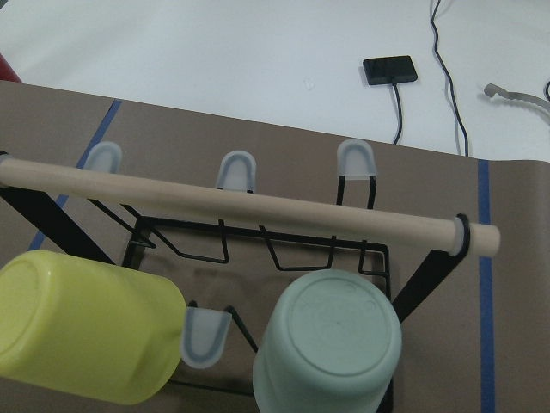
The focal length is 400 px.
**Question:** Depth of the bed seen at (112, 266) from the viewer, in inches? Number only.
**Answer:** No bed visible.

